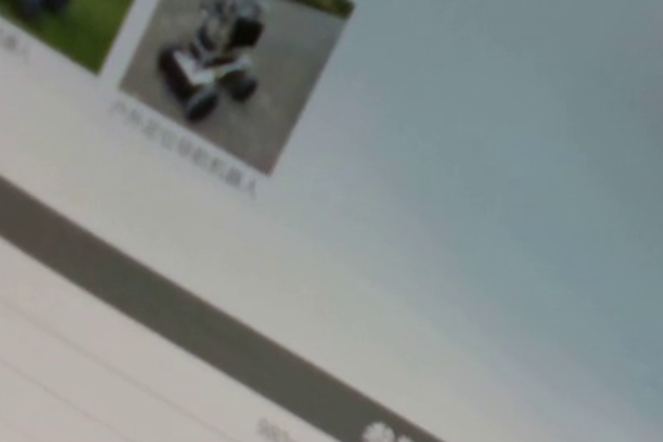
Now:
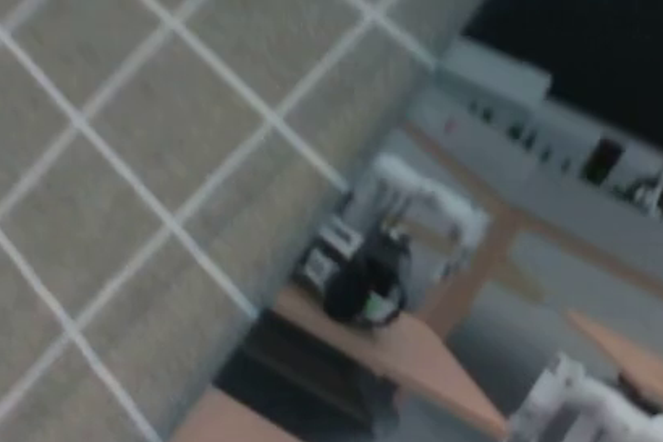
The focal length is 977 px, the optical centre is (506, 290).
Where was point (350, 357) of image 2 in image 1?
out of view
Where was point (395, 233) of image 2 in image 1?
out of view
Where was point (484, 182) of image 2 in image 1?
out of view
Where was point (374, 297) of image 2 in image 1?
out of view
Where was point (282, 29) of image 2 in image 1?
out of view
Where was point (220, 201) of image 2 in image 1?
out of view
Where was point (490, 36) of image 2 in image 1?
out of view
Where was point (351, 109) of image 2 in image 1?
out of view
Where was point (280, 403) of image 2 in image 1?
out of view
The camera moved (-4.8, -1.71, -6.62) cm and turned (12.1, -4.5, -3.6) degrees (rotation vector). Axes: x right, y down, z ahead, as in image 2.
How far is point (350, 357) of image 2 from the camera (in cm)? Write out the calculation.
Match in image 1: out of view, so can't triangulate
Depth by eye: about 22.7 cm
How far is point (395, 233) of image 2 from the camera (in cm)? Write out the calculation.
Match in image 1: out of view, so can't triangulate
Depth by eye: about 23.5 cm
